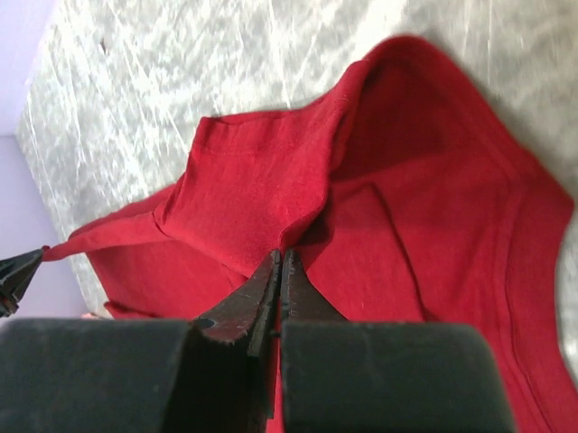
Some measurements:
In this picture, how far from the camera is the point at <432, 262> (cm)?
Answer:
19.5 cm
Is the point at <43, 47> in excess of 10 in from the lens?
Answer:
Yes
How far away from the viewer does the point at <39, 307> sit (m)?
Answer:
0.726 m
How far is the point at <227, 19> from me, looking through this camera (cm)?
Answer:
24.7 cm
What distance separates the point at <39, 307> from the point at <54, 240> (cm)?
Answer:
14.2 cm
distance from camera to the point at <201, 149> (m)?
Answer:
0.296 m
